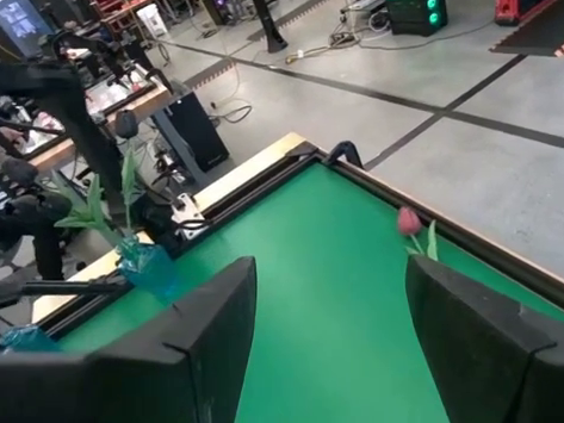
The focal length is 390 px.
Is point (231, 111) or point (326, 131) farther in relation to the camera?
point (231, 111)

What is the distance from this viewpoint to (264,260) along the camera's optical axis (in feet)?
2.29

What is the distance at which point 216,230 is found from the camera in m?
0.82

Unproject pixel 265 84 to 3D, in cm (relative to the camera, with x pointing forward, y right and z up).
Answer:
(370.9, -15.8, 122.5)

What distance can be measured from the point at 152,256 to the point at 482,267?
0.53 metres

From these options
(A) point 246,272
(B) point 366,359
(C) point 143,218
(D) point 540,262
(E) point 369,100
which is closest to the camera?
(A) point 246,272

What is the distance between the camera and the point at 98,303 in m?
0.78

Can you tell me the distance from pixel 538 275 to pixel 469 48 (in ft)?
9.02

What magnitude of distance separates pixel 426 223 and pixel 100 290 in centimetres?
61.9

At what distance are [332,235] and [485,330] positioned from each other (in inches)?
23.96

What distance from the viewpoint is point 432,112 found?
2.29 metres

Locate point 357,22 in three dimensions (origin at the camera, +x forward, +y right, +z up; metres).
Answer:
(3.802, 0.750, 1.887)

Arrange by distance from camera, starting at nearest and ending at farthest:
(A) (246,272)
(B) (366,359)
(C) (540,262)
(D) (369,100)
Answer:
(A) (246,272)
(B) (366,359)
(C) (540,262)
(D) (369,100)

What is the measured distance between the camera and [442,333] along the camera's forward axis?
0.271ft

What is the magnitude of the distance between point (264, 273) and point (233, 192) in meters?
0.26

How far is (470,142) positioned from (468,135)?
2.67 inches

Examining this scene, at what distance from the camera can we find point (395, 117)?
7.934 ft

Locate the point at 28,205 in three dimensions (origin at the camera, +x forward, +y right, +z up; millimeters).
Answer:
(513, -333, 8)

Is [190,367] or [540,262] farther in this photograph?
[540,262]

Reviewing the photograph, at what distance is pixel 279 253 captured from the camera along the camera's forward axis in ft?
2.28

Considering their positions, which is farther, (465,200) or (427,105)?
(427,105)

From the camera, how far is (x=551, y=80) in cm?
207.0

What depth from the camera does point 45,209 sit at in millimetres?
501
